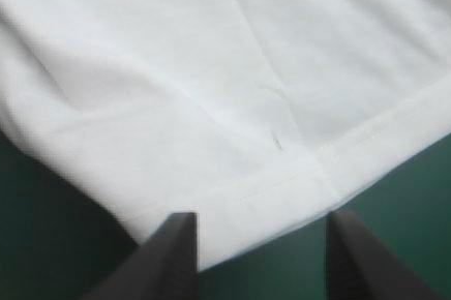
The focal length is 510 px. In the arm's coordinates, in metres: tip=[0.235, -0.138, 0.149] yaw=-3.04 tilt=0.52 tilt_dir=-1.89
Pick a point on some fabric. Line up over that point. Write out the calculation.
Fabric: at (231, 56)
Spot straight below the gripper: (218, 218)
Offset right in the picture ≈ 0.005 m
Offset up in the picture ≈ 0.063 m
Picture right, in the arm's axes = (cos(yaw), sin(yaw)) = (cos(-3.04), sin(-3.04)) = (-0.995, -0.101)
Picture up, in the arm's axes = (-sin(yaw), cos(yaw)) = (0.101, -0.995)
Move = offset right × picture right + offset up × picture up = 0.005 × (-0.995, -0.101) + 0.063 × (0.101, -0.995) = (0.001, -0.063) m
Goal = tip + move = (0.235, -0.138) + (0.001, -0.063) = (0.236, -0.201) m
Length of the move = √(0.001² + (-0.063)²) = 0.063 m
Lined up before moving (within 0.02 m)? 0.063 ≥ 0.02, so no
